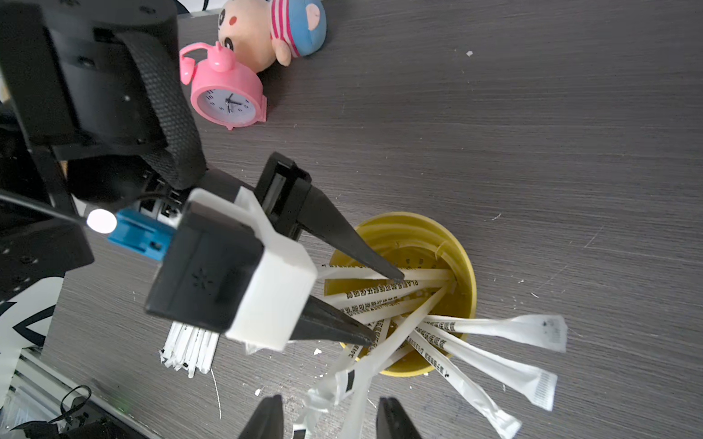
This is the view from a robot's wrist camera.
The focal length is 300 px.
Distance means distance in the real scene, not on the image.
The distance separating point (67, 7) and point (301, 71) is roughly 43.9 cm.
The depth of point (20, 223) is 13.0 cm.
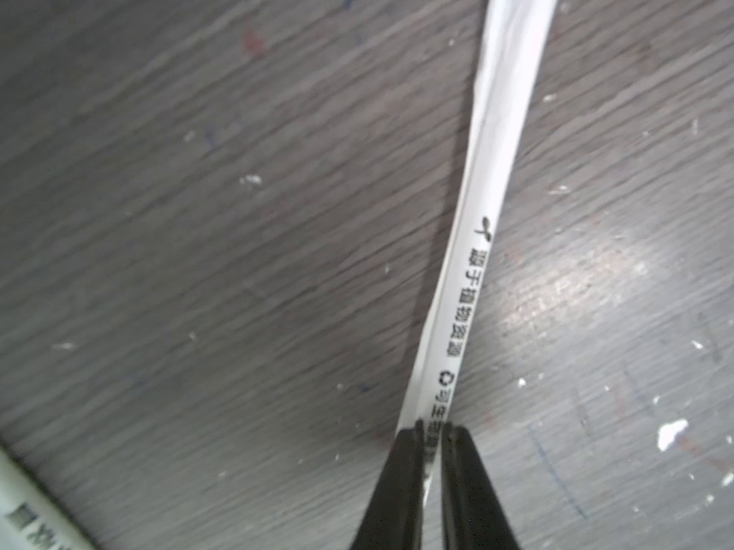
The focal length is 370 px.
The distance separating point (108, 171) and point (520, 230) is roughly 8.9 cm.
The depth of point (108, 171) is 8.4 cm.
